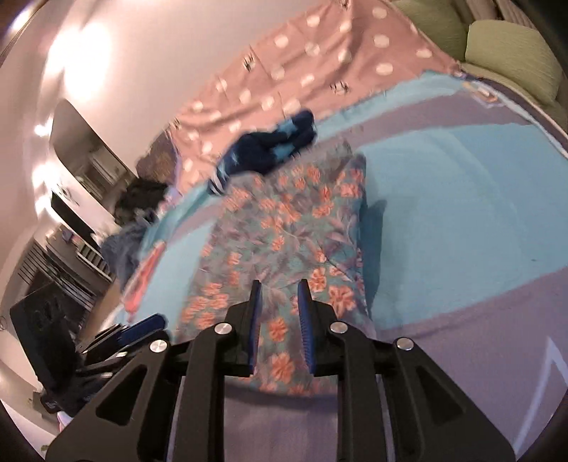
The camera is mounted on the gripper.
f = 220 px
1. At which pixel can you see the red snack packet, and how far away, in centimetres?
The camera can't see the red snack packet from here.
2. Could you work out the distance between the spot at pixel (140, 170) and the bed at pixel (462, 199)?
181 cm
